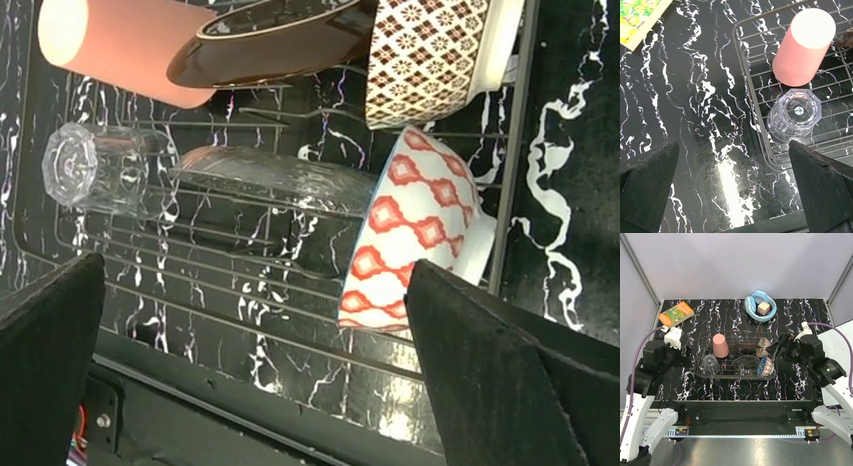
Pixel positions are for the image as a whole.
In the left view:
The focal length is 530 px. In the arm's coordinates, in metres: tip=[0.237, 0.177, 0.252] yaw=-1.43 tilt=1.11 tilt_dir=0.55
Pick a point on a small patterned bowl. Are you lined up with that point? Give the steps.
Small patterned bowl: pixel (413, 230)
Going straight down, the gripper lands at: (492, 257)
Gap right in the image ≈ 0.001 m
Gap up in the image ≈ 0.014 m
Image right, in the arm's axes = (cos(yaw), sin(yaw)) = (cos(-1.43), sin(-1.43)) = (0.140, -0.990)
Image up, in the arm's axes = (-sin(yaw), cos(yaw)) = (0.990, 0.140)
Move = gap right × image right + gap up × image up = 0.001 × (0.140, -0.990) + 0.014 × (0.990, 0.140) = (0.014, 0.001) m
Goal = tip + move = (0.237, 0.177) + (0.014, 0.001) = (0.251, 0.178) m
Distance to move = √(0.014² + 0.001²) = 0.014 m
Lined up (within 0.02 m)? 0.014 < 0.02, so yes
